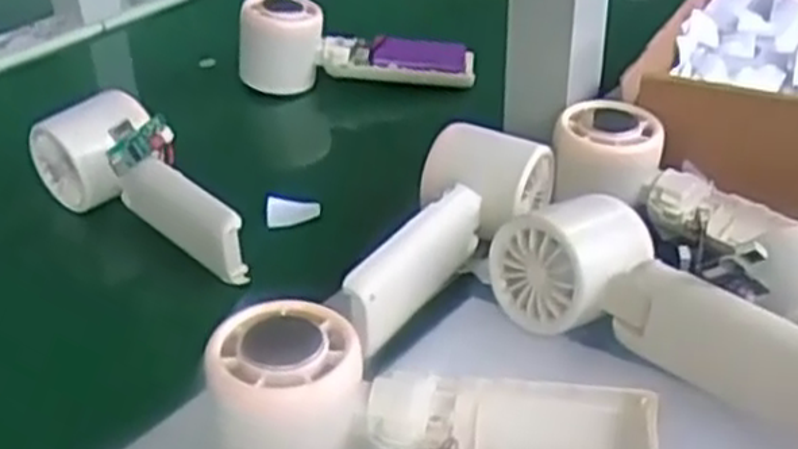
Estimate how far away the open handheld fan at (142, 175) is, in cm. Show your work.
Edge pixels: (30, 129), (241, 227)
Actual span ≈ 12.4 cm
Span in pixels = √((241 - 30)² + (227 - 129)²) = 233 px
Focal length ≈ 960 px
Distance = focal length · actual span / span in pixels = 960 · 12.4 / 233 = 51.1 cm
